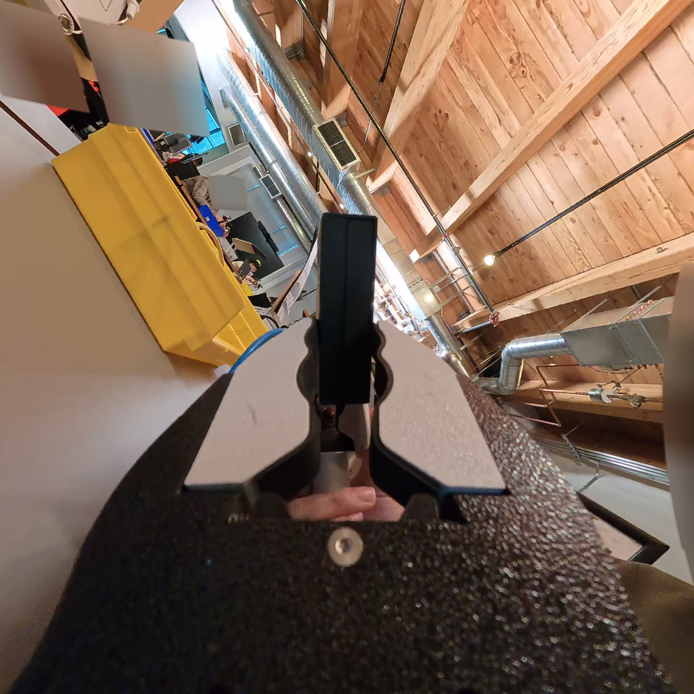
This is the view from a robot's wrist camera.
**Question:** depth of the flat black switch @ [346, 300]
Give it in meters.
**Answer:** 0.13 m

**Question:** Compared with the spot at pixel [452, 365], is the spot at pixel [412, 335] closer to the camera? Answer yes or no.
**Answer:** No

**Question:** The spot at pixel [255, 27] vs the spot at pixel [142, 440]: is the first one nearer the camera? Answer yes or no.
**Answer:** No

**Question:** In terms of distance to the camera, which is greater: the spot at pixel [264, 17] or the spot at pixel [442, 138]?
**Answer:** The spot at pixel [264, 17]

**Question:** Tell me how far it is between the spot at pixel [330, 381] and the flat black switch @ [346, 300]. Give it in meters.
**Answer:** 0.04 m

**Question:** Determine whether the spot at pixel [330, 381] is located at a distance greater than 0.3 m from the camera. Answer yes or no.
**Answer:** No

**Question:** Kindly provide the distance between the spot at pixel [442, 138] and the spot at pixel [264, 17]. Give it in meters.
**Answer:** 3.46 m

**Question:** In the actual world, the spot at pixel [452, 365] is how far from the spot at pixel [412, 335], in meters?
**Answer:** 1.32 m

